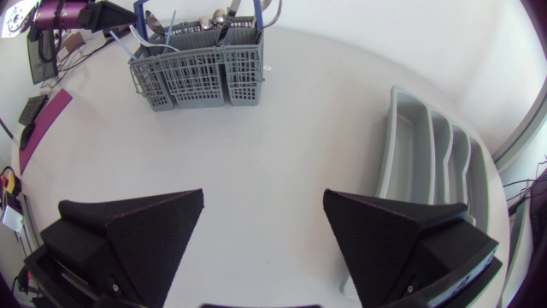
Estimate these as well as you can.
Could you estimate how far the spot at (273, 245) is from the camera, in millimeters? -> 206 millimeters
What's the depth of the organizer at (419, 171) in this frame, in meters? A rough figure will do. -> 0.24 meters
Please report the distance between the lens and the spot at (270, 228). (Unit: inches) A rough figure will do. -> 9 inches
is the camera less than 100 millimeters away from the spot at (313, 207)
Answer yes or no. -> No
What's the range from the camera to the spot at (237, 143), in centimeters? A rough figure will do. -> 29 centimeters
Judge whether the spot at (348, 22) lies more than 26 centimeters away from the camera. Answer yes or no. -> Yes
